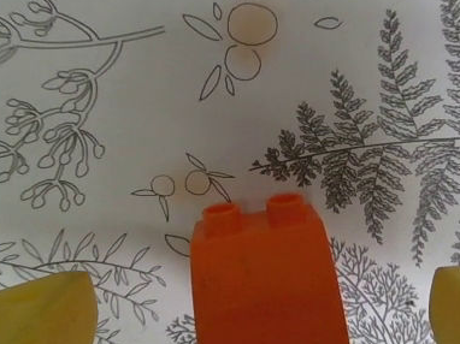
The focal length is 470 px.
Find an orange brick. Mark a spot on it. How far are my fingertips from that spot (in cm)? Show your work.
Where the fingertips would meet: at (264, 290), depth ≈ 9.4 cm
Orange brick: at (270, 312), depth ≈ 9.8 cm
Ahead = object depth - fingertip depth = 9.8 - 9.4 = 0.4 cm
Right of the fingertips ≈ 0.1 cm
Down from the fingertips ≈ 0.6 cm
Total distance = √(ahead² + right² + down²) = √(0.4² + 0.1² + 0.6²) = 0.7 cm
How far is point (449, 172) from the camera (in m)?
0.13
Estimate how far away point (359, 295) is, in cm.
12.8
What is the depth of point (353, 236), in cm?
12.7
